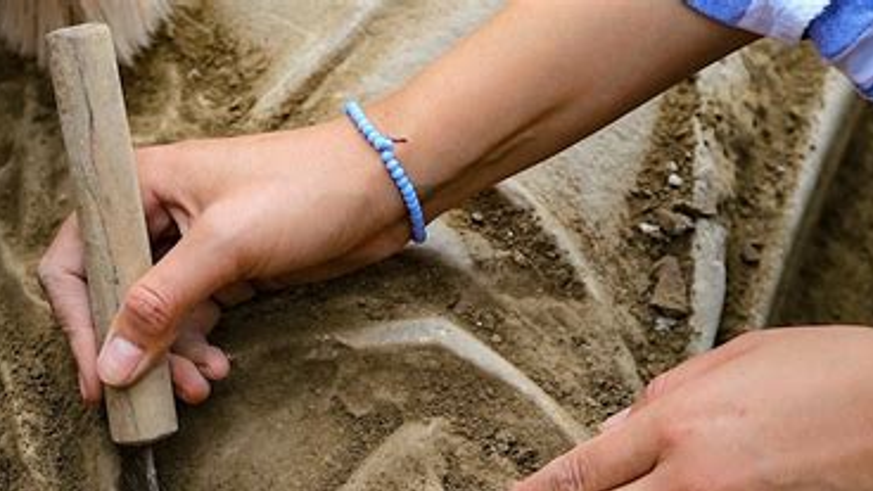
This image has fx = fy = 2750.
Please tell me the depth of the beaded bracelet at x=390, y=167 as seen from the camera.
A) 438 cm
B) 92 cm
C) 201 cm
B
